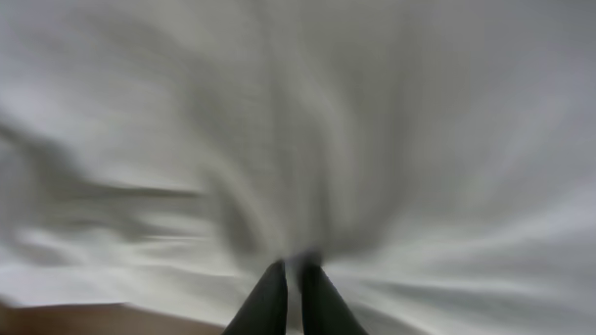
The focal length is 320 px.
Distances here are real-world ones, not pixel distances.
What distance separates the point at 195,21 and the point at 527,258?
0.112 metres

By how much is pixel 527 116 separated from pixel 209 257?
4.20 inches

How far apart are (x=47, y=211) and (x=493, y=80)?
0.526 feet

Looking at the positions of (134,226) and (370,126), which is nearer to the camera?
(370,126)

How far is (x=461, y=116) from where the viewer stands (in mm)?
77

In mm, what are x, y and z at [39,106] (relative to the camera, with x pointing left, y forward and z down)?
(87, 105, -21)

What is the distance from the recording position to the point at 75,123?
105 mm

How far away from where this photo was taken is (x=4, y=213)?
13.1 cm

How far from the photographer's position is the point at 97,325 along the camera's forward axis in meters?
0.181

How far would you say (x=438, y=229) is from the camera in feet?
0.302

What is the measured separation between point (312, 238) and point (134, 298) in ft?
0.321

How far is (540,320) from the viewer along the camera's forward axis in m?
0.099

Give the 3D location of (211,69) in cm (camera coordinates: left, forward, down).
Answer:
(2.4, 8.7, -2.7)

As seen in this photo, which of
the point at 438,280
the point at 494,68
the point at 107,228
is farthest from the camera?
the point at 107,228

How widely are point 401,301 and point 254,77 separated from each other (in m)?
0.087

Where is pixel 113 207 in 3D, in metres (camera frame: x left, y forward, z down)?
(0.069, 0.118, 0.015)

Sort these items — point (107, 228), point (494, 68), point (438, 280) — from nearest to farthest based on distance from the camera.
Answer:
1. point (494, 68)
2. point (438, 280)
3. point (107, 228)

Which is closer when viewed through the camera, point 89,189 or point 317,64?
point 317,64

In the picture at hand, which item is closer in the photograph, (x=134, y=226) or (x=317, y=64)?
(x=317, y=64)

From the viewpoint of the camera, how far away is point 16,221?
0.132m

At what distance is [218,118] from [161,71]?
0.82 inches

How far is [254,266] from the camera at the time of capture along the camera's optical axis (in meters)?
0.115

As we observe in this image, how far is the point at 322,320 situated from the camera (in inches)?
2.43
